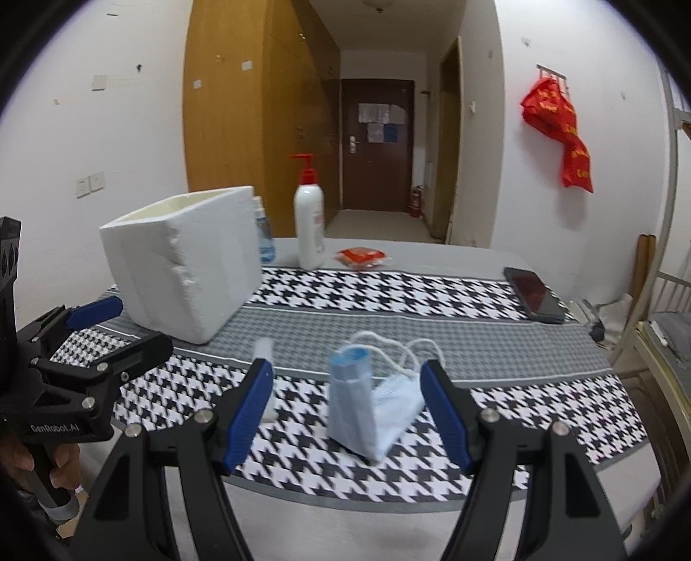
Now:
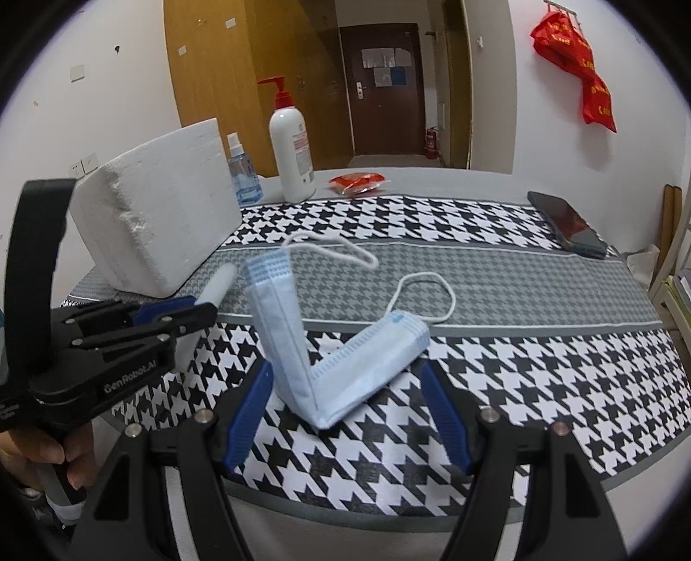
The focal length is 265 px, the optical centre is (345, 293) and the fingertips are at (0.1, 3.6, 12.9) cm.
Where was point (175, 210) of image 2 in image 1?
[217, 269]
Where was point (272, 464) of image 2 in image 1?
[293, 471]
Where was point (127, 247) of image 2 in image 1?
[173, 295]
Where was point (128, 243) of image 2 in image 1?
[175, 293]
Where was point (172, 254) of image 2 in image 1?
[212, 307]
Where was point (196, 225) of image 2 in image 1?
[231, 283]
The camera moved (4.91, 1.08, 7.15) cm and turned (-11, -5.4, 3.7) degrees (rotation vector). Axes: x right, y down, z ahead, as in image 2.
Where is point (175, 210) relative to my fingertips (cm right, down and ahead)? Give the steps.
Same point in image 1: (217, 269)
Lens distortion: too large to triangulate
Estimated depth ≈ 23.0 cm
Right of the camera ≈ -18.3 cm
Down from the camera ≈ -8.9 cm
Offset = (right, down, depth) − fingertips = (-18.3, -8.9, 23.0) − (0.1, 3.6, 12.9) = (-18.4, -12.5, 10.1) cm
Would closing now pinch that exact spot? no
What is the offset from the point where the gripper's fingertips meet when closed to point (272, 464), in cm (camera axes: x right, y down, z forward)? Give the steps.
Same point in image 1: (293, 471)
Lens distortion: too large to triangulate
Estimated depth ≈ 12.0 cm
Right of the camera ≈ -4.1 cm
Down from the camera ≈ 9.5 cm
Offset = (right, down, depth) − fingertips = (-4.1, 9.5, 12.0) − (0.1, 3.6, 12.9) = (-4.2, 5.9, -0.9) cm
Would closing now pinch that exact spot? no
